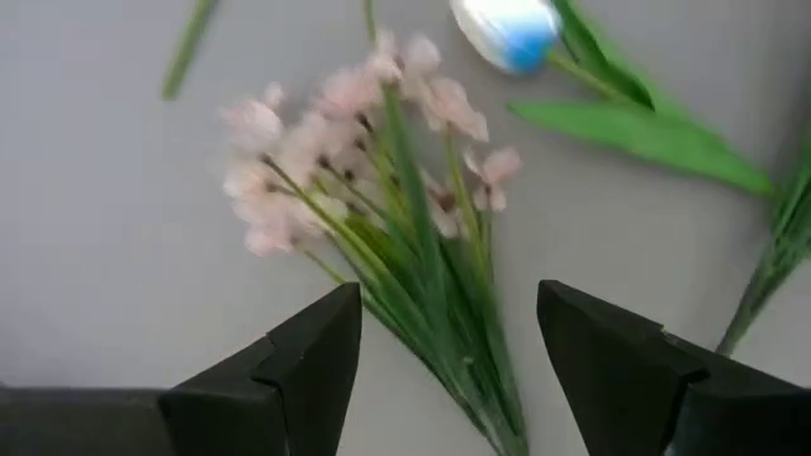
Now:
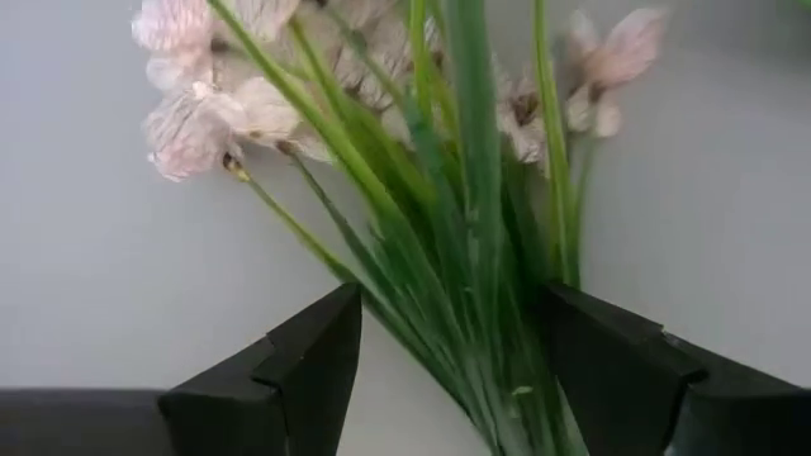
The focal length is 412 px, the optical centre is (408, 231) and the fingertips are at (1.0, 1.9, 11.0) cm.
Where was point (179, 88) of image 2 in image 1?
[254, 214]
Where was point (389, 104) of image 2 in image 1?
[370, 212]
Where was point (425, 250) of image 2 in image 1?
[405, 290]
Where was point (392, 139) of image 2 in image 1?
[376, 229]
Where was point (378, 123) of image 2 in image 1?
[367, 221]
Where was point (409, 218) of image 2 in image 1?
[393, 273]
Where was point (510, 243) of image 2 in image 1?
[453, 282]
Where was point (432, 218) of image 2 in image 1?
[406, 272]
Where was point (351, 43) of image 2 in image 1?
[344, 183]
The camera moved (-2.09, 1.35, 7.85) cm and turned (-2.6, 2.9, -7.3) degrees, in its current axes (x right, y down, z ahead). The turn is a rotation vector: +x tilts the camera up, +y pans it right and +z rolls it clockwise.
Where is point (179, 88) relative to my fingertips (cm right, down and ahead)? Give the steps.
Match in image 1: (254, 214)
Lens distortion: small
Corrected for the turn = (254, 214) rotated by (2.6, -2.9, 7.3) degrees = (234, 173)
Disparity in y = 173 - 88 = 85 px
Pixels from centre = 173 - 231 = -58 px
Depth = (focal length * move down - pixels from centre * move ahead) / disparity = (412 * 1.35 - (-58) * 7.85) / 85 = (556.2 - (-455.3)) / 85 = 1011.5 / 85 = 11.9 cm
Right of the camera = (x - centre x) * depth / focal length = (179 - 408) * 11.9 / 412 = -6.6 cm
Down from the camera = (y - centre y) * depth / focal length = (88 - 231) * 11.9 / 412 = -4.1 cm
From the fingertips = (right, down, depth) - fingertips = (-6.6, -4.1, 11.9) - (1.0, 1.9, 11.0) = (-7.6, -6.0, 0.9) cm
If I closed now, would that point be between the fingertips? no
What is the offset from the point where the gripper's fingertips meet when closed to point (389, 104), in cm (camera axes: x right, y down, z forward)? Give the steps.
Match in image 1: (370, 212)
Lens distortion: small
Corrected for the turn = (370, 212) rotated by (2.6, -2.9, 7.3) degrees = (353, 187)
Disparity in y = 187 - 104 = 83 px
Pixels from centre = 187 - 231 = -44 px
Depth = (focal length * move down - pixels from centre * move ahead) / disparity = (412 * 1.35 - (-44) * 7.85) / 83 = (556.2 - (-345.4)) / 83 = 901.6 / 83 = 10.9 cm
Right of the camera = (x - centre x) * depth / focal length = (389 - 408) * 10.9 / 412 = -0.5 cm
Down from the camera = (y - centre y) * depth / focal length = (104 - 231) * 10.9 / 412 = -3.4 cm
From the fingertips = (right, down, depth) - fingertips = (-0.5, -3.4, 10.9) - (1.0, 1.9, 11.0) = (-1.5, -5.3, -0.1) cm
If I closed now, would that point be between the fingertips? no
